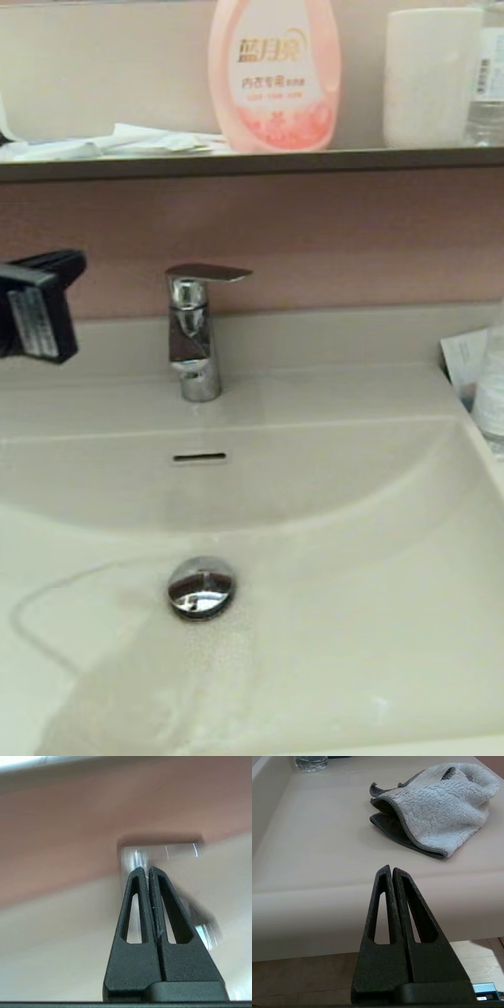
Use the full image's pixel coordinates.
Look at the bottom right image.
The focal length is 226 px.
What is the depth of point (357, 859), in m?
0.248
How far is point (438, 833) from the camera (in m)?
0.248
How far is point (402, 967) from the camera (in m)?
0.072
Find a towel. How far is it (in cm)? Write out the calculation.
Position in the image: (443, 808)
Endpoints: (394, 788), (484, 822)
Size in pixels = √((484 - 394)² + (822 - 788)²) = 96 px
True size ≈ 11.0 cm
Depth = focal length · true size / size in pixels = 226 · 11.0 / 96 = 25.9 cm
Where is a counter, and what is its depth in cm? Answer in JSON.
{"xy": [320, 832], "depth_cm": 28.8}
